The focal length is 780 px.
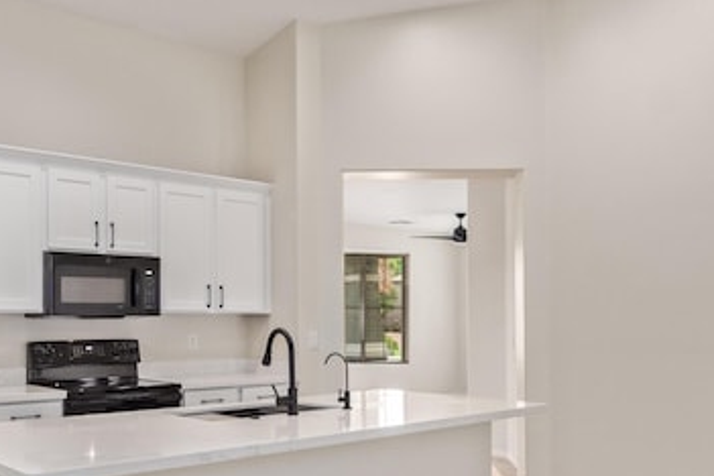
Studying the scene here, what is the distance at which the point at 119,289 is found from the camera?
4778 millimetres

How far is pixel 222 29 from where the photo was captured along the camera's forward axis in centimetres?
563

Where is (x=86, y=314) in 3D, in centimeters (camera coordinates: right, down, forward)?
(-161, 46, 456)

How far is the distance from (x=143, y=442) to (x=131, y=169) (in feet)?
9.41

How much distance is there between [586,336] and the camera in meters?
5.25

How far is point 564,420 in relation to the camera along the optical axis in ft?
17.4

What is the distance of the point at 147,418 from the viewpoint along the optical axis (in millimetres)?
2960

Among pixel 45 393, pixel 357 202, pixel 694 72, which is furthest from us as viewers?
pixel 357 202

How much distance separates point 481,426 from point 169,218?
8.33 feet

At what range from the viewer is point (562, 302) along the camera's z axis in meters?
5.39

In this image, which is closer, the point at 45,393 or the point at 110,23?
the point at 45,393

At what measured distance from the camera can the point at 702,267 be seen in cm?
473

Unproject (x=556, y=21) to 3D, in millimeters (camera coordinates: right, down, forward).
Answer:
(1379, -1487, 5634)

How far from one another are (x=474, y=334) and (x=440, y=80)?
260cm

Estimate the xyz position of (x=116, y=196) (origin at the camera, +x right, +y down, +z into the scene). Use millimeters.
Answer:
(-1498, -254, 4867)

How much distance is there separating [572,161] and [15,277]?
12.0 feet

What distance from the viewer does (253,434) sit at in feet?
8.39

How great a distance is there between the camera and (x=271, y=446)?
2422 mm

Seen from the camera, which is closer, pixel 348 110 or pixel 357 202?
pixel 348 110

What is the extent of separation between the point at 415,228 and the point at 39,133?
292 inches

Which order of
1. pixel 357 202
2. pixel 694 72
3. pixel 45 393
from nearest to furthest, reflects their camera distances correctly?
pixel 45 393
pixel 694 72
pixel 357 202

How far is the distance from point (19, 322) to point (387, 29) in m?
3.16

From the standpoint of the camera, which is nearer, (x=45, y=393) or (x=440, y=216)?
(x=45, y=393)
